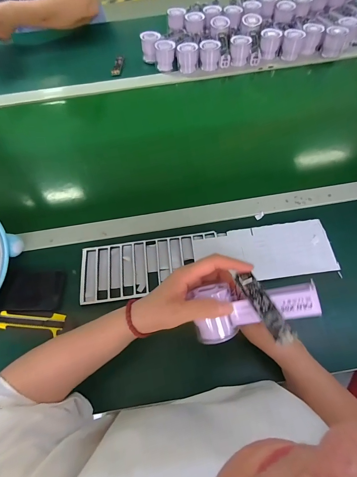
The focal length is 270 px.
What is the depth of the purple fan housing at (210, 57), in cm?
73.1
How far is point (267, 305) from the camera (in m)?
0.285
